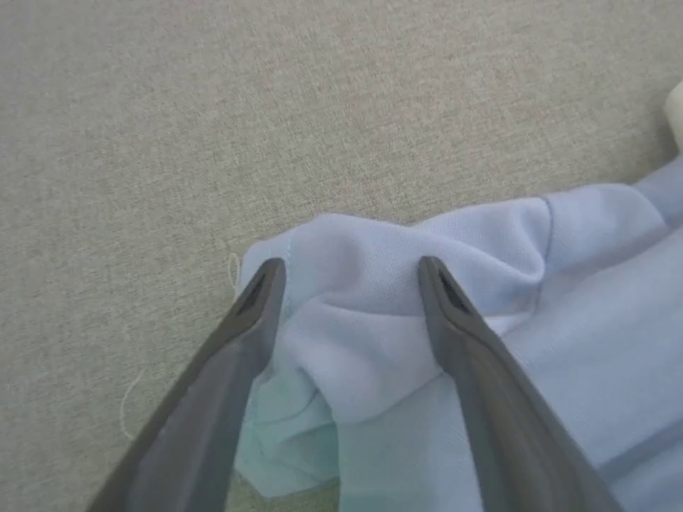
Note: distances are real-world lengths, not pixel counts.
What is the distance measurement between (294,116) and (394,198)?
0.058 meters

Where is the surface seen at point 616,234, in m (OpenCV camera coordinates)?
(0.099, -0.008, 0.125)

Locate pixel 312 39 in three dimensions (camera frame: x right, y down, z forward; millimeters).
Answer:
(-14, -105, 165)

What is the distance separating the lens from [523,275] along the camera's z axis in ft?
0.398

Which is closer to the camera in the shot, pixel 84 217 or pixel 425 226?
pixel 425 226

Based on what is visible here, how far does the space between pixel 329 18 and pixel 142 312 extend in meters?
0.161

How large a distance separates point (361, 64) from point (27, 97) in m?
0.166

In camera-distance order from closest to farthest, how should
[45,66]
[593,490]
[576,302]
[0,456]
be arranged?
[593,490]
[576,302]
[0,456]
[45,66]

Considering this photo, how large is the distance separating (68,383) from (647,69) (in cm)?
28.6

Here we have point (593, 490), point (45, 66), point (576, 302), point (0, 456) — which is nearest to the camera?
point (593, 490)

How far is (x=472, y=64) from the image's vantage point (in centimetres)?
15.9

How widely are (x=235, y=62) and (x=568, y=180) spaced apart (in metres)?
0.159

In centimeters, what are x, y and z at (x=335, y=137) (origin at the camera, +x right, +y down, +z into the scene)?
(-0.3, -5.2, 15.1)

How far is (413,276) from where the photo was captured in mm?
113

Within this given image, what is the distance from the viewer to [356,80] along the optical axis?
0.158m

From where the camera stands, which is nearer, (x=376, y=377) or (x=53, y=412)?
(x=376, y=377)

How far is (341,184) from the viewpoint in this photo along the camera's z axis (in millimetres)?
146

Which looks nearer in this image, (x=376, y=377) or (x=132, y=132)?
(x=376, y=377)

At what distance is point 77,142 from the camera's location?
0.508ft

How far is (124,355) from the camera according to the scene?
13.3 centimetres

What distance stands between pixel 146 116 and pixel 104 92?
2.9 cm

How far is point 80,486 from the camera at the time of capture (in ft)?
0.410

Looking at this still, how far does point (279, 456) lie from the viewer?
116 millimetres
